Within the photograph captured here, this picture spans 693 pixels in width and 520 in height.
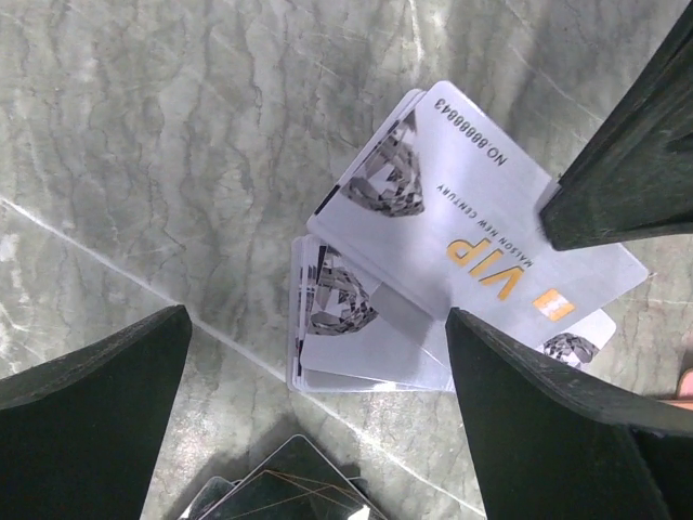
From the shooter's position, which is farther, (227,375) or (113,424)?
(227,375)

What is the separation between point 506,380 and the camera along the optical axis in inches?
3.91

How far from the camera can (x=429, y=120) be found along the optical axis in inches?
4.92

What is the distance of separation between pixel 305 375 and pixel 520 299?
7.4 centimetres

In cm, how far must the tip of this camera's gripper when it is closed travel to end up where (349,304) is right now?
1.3

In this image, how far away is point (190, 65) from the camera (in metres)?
0.142

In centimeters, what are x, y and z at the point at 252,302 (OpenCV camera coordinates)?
(-3.2, 1.4, 15.7)

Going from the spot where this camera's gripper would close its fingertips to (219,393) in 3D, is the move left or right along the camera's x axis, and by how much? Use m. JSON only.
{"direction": "left", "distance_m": 0.034}

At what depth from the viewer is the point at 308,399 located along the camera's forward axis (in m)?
0.166

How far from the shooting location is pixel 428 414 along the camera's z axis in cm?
17.7

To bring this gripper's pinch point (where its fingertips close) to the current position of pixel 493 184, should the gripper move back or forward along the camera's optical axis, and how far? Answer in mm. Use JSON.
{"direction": "back", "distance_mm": 18}

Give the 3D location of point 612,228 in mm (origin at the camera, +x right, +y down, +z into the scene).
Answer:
(71, -8, 125)

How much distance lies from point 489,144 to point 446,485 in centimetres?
13.3

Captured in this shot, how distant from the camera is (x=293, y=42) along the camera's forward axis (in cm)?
14.7

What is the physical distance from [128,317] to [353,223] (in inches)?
3.10

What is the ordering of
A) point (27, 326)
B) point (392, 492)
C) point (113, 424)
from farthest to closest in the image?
point (392, 492), point (27, 326), point (113, 424)

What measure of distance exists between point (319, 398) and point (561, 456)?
0.338ft

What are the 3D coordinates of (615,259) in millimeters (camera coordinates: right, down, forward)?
(79, 0, 138)

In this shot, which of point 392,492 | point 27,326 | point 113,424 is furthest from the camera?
point 392,492

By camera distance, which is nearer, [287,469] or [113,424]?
[113,424]

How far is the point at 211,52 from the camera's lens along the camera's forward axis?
5.61 inches

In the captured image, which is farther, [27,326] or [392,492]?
[392,492]

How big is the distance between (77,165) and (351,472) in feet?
0.463

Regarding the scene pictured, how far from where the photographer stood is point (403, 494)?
18.0 centimetres

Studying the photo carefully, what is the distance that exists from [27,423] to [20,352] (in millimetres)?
89

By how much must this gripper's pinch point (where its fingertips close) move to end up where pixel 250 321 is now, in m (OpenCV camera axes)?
(-0.022, 0.002, 0.008)

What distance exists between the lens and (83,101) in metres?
0.137
